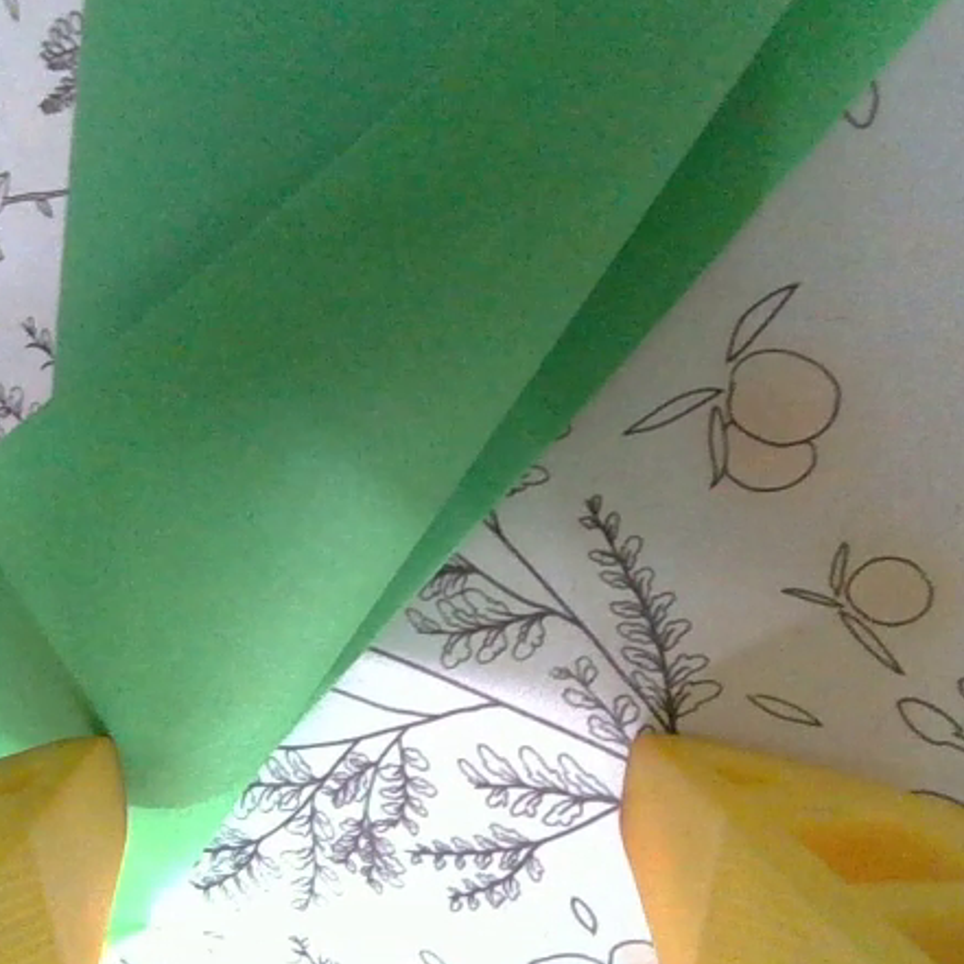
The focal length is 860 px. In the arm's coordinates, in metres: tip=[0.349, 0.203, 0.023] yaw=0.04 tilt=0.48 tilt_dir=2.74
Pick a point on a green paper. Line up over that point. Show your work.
Green paper: pixel (309, 374)
Going straight down, the gripper lands at: (415, 723)
Error right in the image ≈ -0.006 m
Error up in the image ≈ 0.044 m
Image right, in the arm's axes = (cos(yaw), sin(yaw)) = (cos(0.04), sin(0.04)) = (0.999, 0.040)
Image up, in the arm's axes = (-sin(yaw), cos(yaw)) = (-0.040, 0.999)
Move = error right * image right + error up * image up = -0.006 * (0.999, 0.040) + 0.044 * (-0.040, 0.999) = (-0.008, 0.044) m
New position = tip + move = (0.349, 0.203) + (-0.008, 0.044) = (0.341, 0.247) m
Distance to move = sqrt((-0.008)^2 + 0.044^2) = 0.045 m
Lined up already (within 0.02 m)? 0.045 >= 0.02, so no
